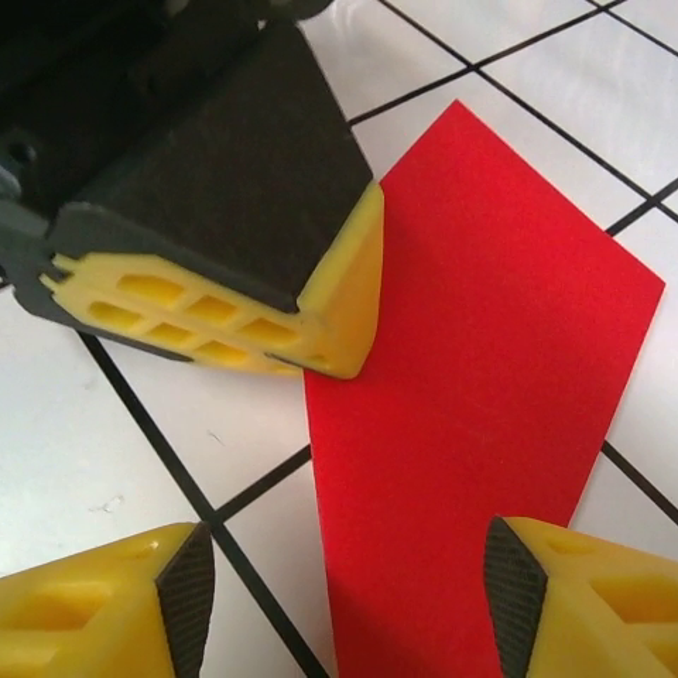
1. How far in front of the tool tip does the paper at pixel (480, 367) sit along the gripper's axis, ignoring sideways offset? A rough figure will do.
7 centimeters
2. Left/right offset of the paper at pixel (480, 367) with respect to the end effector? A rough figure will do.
right by 4 centimeters
